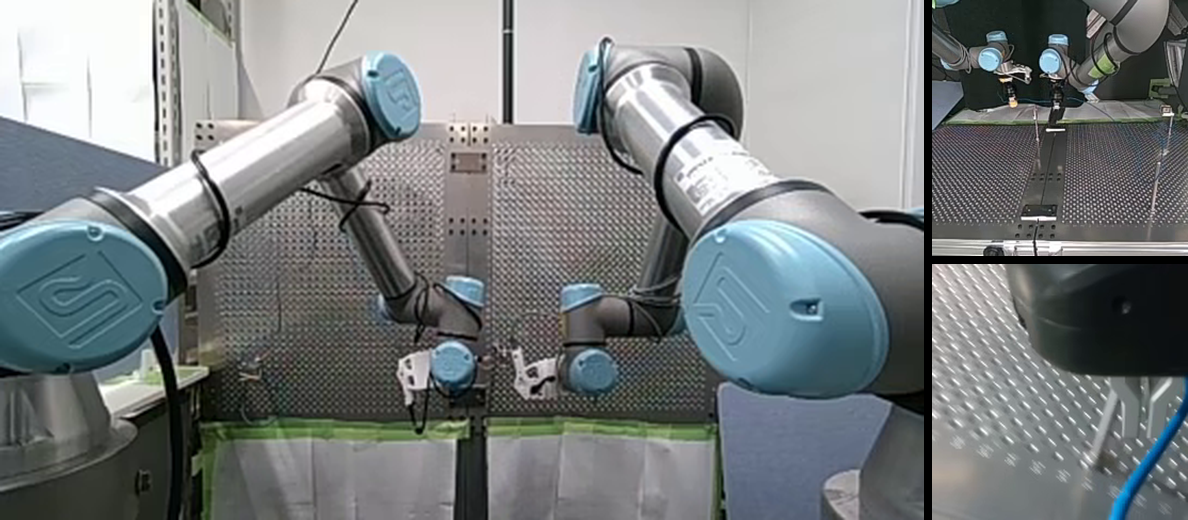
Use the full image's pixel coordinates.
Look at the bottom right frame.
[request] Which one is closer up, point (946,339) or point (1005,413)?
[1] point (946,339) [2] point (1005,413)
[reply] [2] point (1005,413)
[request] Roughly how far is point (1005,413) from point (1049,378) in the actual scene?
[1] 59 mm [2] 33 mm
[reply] [1] 59 mm
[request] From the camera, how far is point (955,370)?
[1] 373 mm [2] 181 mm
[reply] [1] 373 mm
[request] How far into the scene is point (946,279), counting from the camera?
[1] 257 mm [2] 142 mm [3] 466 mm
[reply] [3] 466 mm
